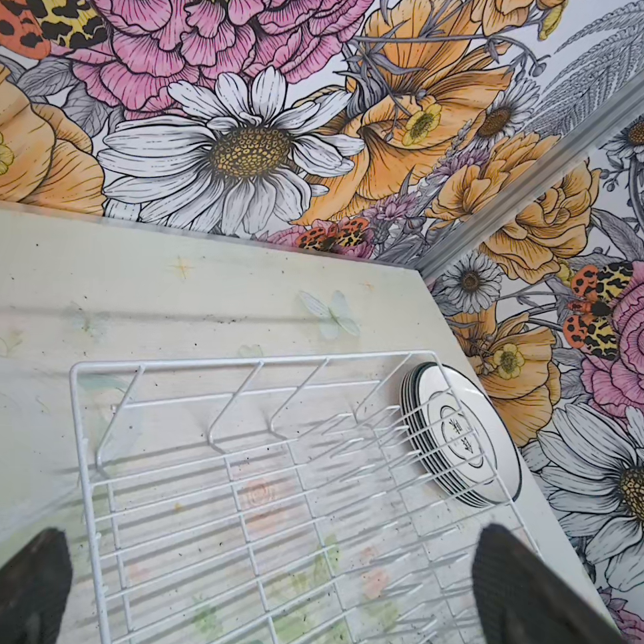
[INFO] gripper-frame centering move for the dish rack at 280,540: right: 0.8 centimeters and down: 30.5 centimeters
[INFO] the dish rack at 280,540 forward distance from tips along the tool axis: 23.2 centimeters
